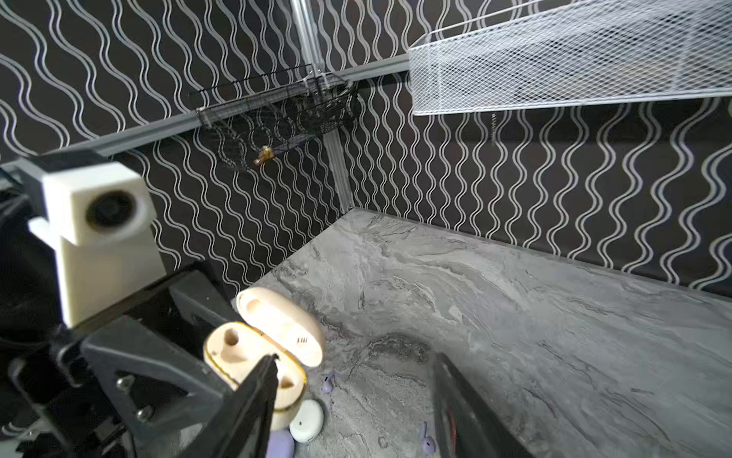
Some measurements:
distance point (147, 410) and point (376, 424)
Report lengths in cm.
31.4
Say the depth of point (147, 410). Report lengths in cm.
13.5
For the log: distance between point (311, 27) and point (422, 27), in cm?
32.9
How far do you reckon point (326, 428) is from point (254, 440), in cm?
36.3
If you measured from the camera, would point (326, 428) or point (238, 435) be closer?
point (238, 435)
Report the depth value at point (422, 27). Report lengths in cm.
54.3
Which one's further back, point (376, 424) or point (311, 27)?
point (311, 27)
